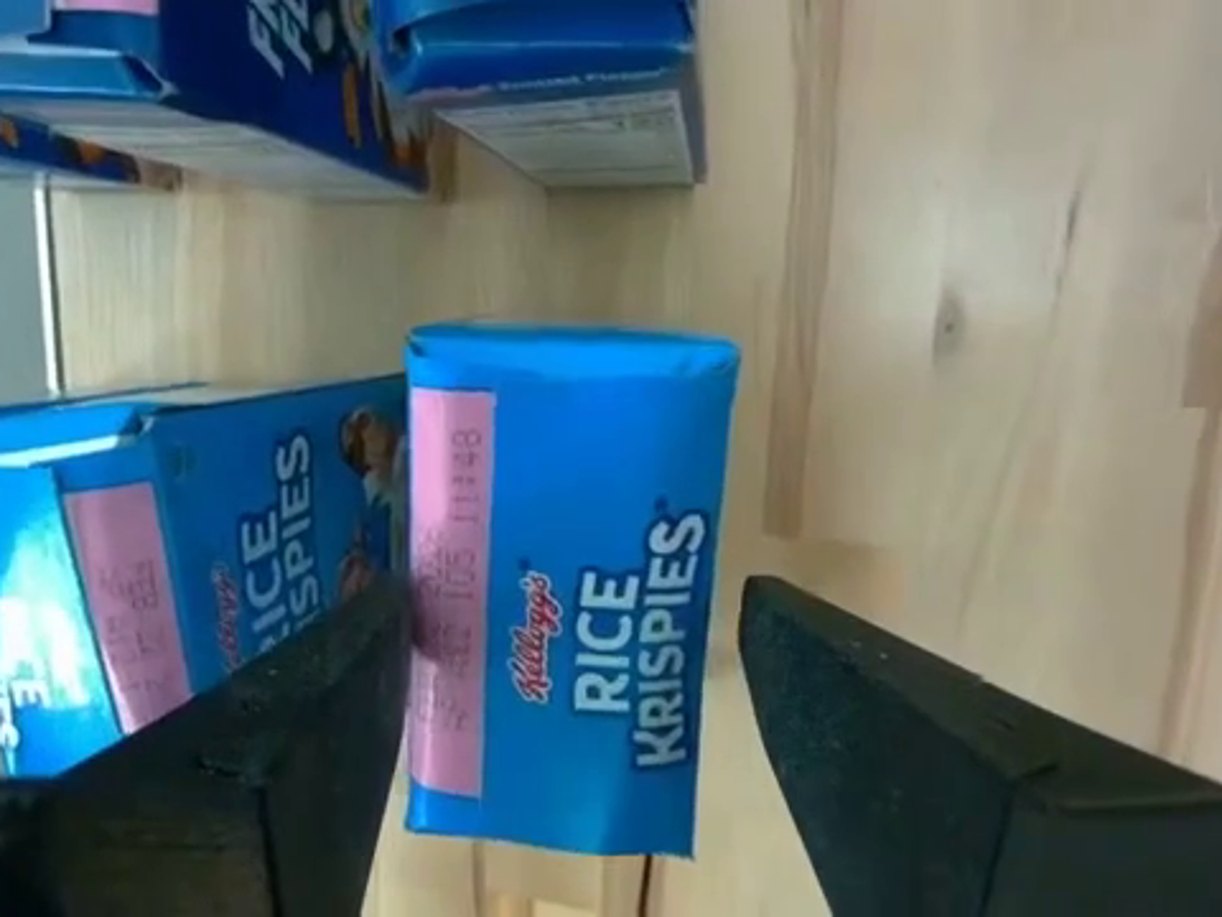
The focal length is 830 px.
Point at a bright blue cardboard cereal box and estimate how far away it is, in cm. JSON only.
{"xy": [566, 416], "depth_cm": 9.9}
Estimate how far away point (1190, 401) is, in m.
0.226
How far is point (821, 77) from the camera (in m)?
0.234
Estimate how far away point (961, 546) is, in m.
0.247
